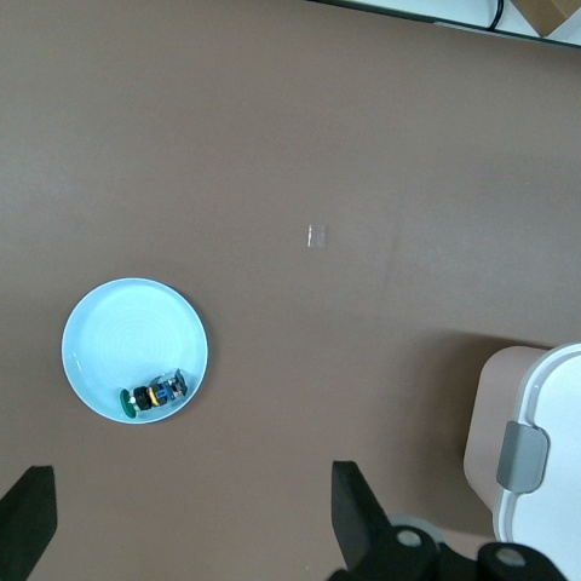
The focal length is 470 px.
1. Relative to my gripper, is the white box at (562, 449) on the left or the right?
Right, I think.
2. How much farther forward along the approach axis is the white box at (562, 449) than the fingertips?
Roughly 0.267 m ahead of the tips.
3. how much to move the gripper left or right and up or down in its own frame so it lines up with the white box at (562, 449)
You'd move 0.327 m right and 0.107 m down.
